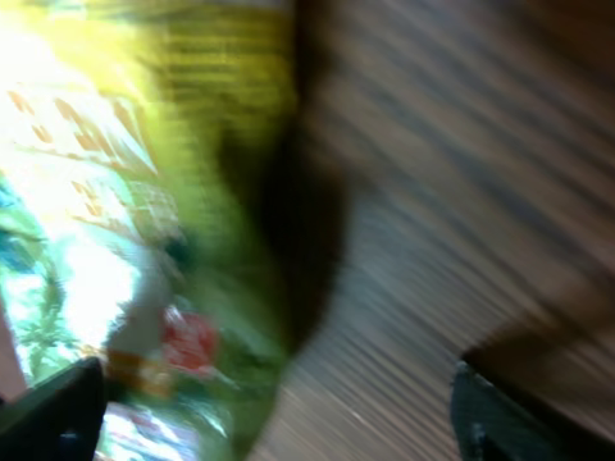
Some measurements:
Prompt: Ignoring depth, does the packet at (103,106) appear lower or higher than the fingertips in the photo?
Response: higher

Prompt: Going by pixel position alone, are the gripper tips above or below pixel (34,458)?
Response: above

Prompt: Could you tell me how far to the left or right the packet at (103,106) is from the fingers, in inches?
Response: 1.1 inches to the left

